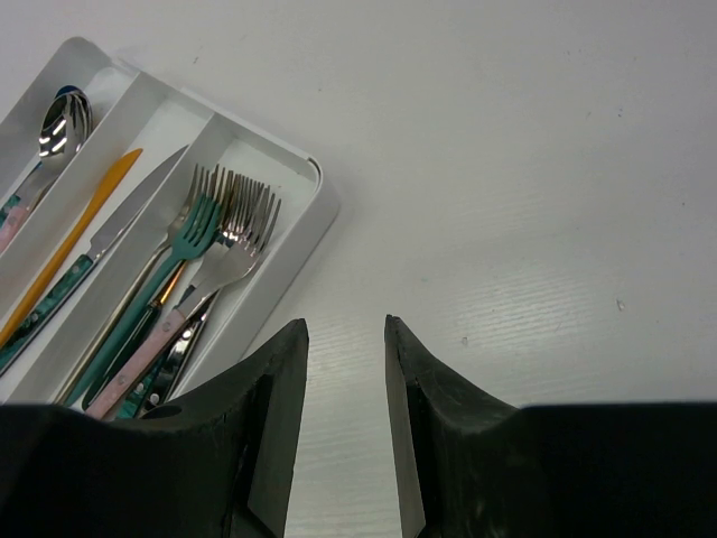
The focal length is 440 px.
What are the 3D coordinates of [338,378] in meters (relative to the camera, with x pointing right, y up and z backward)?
(-0.014, -0.066, -0.278)

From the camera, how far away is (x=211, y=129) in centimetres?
30.7

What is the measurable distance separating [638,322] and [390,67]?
236 mm

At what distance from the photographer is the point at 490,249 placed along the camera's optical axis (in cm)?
27.7

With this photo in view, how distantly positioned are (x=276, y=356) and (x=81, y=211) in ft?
1.047

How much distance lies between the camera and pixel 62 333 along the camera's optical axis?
0.966 feet

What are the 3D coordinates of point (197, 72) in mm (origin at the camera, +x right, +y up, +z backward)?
(-133, 163, -359)

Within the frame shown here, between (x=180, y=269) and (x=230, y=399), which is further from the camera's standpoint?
(x=180, y=269)

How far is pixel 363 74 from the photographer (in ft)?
1.068

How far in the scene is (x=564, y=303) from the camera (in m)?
0.261

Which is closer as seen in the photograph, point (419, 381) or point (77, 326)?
point (419, 381)

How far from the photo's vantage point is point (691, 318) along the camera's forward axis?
0.806ft

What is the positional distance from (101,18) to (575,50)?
0.401 meters

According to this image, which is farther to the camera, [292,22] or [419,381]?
[292,22]

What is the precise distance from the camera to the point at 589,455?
1.24 inches

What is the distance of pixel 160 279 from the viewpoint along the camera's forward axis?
0.305 meters

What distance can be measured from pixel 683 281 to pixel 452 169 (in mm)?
151
